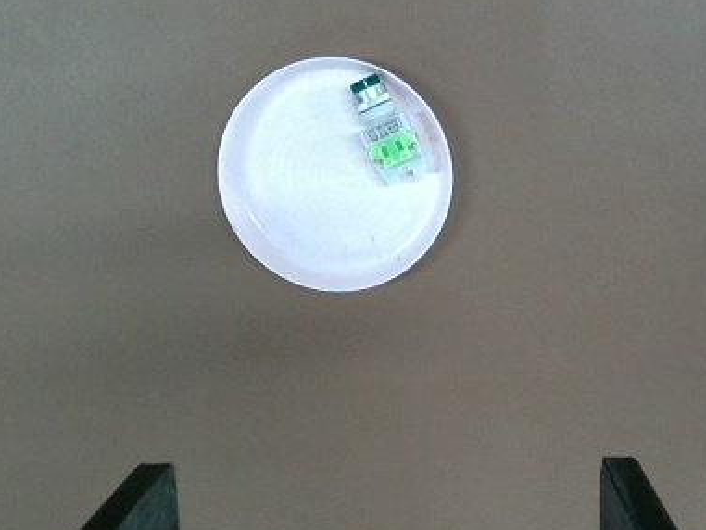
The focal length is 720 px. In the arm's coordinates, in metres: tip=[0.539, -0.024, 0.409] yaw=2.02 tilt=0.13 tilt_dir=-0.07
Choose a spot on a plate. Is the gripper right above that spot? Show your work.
Plate: pixel (312, 210)
Spot straight below the gripper: (458, 179)
Offset right in the picture: about -0.119 m
Offset up in the picture: about -0.023 m
Picture right, in the arm's axes = (cos(yaw), sin(yaw)) = (cos(2.02), sin(2.02)) = (-0.434, 0.901)
Picture up, in the arm's axes = (-sin(yaw), cos(yaw)) = (-0.901, -0.434)
Move = offset right * picture right + offset up * picture up = -0.119 * (-0.434, 0.901) + (-0.023) * (-0.901, -0.434) = (0.072, -0.097) m
Goal = tip + move = (0.539, -0.024) + (0.072, -0.097) = (0.611, -0.121) m
Distance to move = sqrt(0.072^2 + (-0.097)^2) = 0.121 m
Lined up (within 0.02 m)? 0.121 >= 0.02, so no
